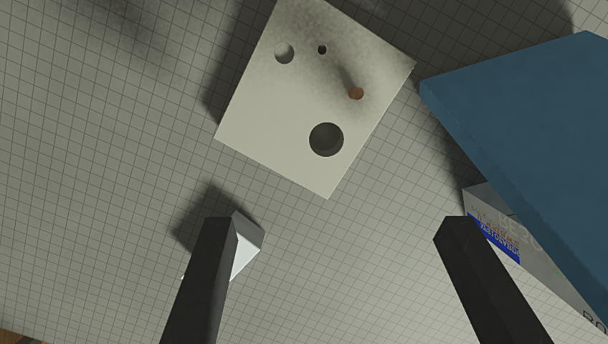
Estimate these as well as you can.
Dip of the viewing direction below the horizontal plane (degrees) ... 73
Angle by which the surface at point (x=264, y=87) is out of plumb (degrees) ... 90
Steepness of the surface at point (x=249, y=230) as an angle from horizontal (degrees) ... 90
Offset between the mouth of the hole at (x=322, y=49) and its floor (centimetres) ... 0.9
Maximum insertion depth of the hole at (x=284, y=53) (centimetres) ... 0.5
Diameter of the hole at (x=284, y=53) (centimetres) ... 1.3
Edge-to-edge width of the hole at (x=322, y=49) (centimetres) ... 0.6
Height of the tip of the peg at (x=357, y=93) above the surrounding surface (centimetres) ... 1.4
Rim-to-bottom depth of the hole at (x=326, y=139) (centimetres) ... 2.2
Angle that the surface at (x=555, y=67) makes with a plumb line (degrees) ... 32
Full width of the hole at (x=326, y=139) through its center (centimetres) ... 2.4
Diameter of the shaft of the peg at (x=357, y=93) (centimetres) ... 0.7
